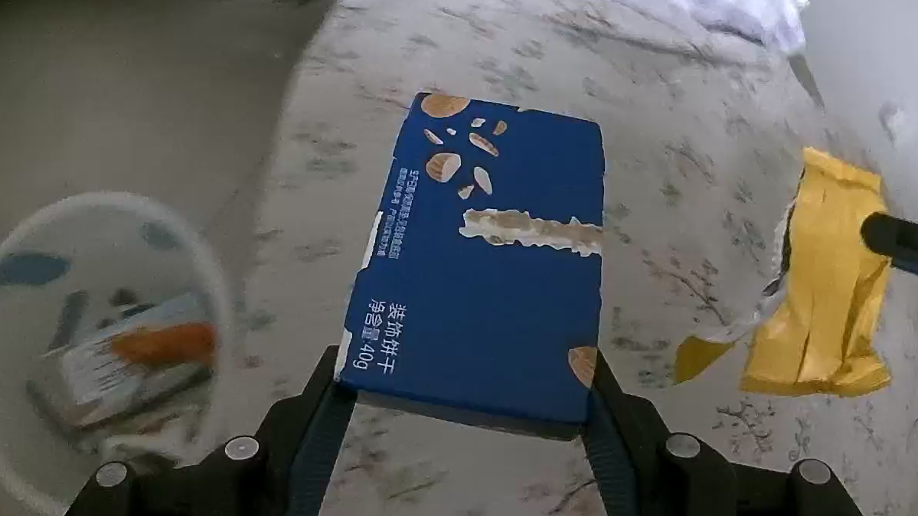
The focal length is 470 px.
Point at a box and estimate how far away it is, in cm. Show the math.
Pixel: (472, 311)
Edges: (368, 243), (600, 283)
Size in pixels = sqrt((600 - 368)**2 + (283 - 243)**2) = 235 px
Real size ~ 5.7 cm
Distance = focal length * real size / size in pixels = 470 * 5.7 / 235 = 11.4 cm
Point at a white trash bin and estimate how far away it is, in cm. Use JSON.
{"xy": [94, 242], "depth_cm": 23.0}
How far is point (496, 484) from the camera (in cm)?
18.3
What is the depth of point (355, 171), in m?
0.254
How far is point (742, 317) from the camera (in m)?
0.263
